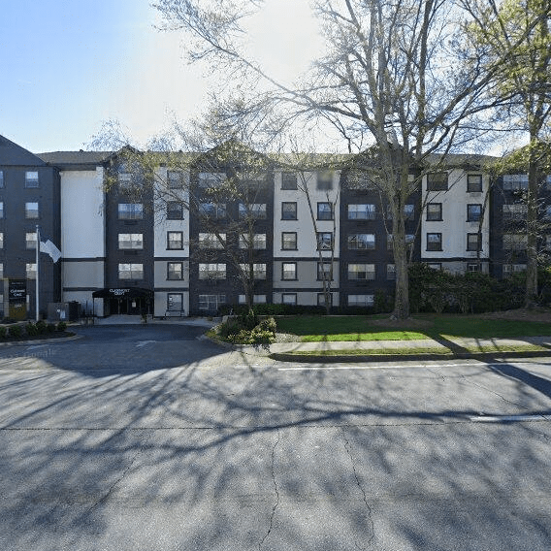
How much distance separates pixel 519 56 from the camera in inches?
497

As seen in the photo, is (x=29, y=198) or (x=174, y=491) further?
(x=29, y=198)

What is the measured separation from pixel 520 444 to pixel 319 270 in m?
29.0

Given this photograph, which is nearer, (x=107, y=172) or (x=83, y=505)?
(x=83, y=505)

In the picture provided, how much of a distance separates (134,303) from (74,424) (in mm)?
30024

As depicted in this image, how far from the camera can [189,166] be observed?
24.4 m

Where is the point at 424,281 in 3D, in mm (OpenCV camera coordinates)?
(10710, 456, 27317)

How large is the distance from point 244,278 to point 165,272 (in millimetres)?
9108

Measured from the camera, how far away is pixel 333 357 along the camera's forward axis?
1086 centimetres

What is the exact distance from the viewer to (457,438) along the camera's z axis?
5.34 m

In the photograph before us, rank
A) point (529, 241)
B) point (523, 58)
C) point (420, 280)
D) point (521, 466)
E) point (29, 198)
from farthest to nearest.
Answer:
point (29, 198), point (420, 280), point (529, 241), point (523, 58), point (521, 466)

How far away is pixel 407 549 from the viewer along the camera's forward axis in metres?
3.13

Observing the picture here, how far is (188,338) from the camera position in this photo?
17.6m

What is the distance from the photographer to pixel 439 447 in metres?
5.05

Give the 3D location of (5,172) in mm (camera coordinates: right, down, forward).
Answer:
(-24344, -9313, 33115)

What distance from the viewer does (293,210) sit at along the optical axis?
3379 cm

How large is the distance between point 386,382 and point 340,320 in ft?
37.0

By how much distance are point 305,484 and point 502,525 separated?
6.19 feet

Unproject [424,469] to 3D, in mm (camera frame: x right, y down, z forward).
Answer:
(1767, 2312, 4472)

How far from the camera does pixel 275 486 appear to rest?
4122 mm

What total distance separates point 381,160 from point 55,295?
29364 mm

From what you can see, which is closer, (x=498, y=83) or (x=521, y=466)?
(x=521, y=466)

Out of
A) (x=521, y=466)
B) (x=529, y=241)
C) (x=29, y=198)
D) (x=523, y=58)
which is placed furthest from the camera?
(x=29, y=198)
